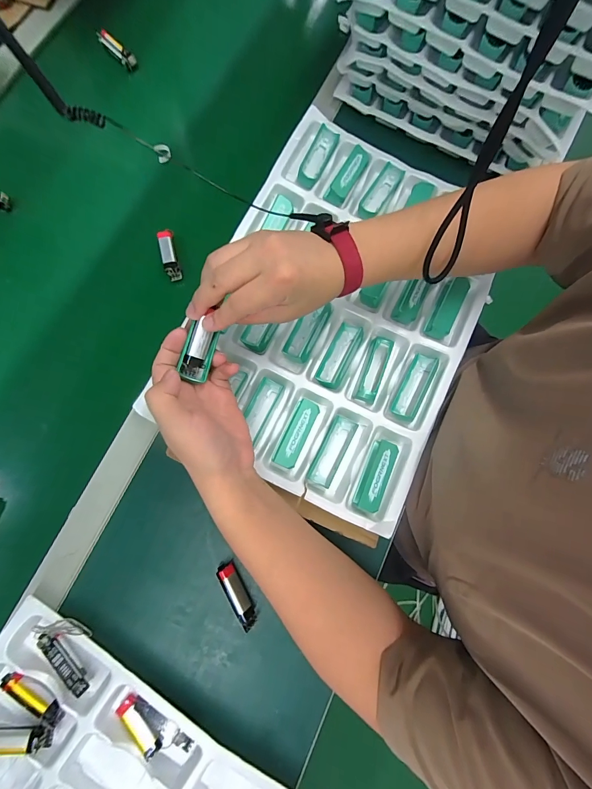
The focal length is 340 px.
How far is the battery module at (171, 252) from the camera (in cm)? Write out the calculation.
Edge pixels: (163, 230), (175, 282)
Physical span ≈ 6.9 cm
Span in the image = √((175 − 163)² + (282 − 230)²) = 53 px
Depth = focal length × physical span ÷ span in the image = 340 × 6.9 ÷ 53 = 44.3 cm
